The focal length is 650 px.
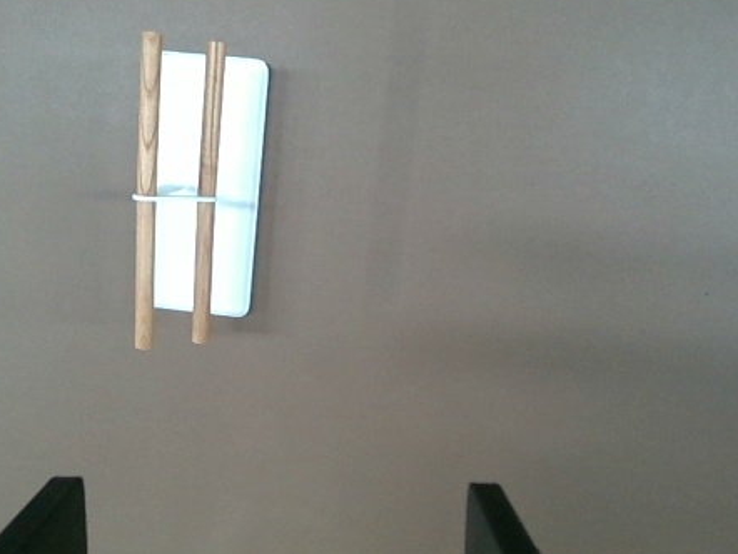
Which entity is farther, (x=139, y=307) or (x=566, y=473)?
(x=566, y=473)

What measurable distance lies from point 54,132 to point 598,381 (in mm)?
572

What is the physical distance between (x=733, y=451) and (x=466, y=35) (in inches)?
18.61

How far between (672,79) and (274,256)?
38.9 cm

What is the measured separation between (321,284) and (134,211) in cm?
19.3

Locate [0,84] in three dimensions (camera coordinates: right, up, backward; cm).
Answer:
(-34.8, 18.2, -58.2)

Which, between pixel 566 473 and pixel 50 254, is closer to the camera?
pixel 50 254

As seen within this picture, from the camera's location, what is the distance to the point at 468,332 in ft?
2.068

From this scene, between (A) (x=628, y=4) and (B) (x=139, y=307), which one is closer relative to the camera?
(B) (x=139, y=307)

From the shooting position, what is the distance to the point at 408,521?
668 mm

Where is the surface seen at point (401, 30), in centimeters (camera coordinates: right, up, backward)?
(2.8, 21.9, -57.7)

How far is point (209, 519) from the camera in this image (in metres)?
0.668

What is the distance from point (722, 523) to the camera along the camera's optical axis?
66.8 centimetres

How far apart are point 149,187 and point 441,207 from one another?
267mm

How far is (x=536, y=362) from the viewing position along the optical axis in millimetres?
636

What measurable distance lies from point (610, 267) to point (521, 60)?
0.677ft

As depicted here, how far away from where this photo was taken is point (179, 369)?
2.088 ft

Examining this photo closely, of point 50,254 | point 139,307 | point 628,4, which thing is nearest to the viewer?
point 139,307

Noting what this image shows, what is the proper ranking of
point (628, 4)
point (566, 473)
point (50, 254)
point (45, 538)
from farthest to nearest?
1. point (566, 473)
2. point (50, 254)
3. point (628, 4)
4. point (45, 538)

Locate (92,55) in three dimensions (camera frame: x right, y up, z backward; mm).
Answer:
(-256, 205, -578)

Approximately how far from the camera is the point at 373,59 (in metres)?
0.582

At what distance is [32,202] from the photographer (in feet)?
1.980

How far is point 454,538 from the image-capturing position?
671 mm
